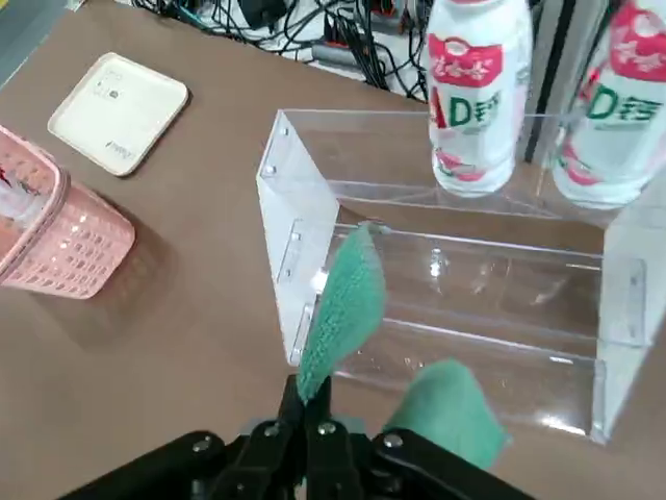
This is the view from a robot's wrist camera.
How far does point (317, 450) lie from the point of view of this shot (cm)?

Maybe 9.7 cm.

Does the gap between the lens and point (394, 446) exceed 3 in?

Yes

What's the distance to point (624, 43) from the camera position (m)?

Depth: 0.194 m.

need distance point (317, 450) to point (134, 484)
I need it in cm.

~4.1 cm

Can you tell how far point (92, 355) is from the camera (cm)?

Around 62.8 cm.

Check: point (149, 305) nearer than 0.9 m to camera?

Yes

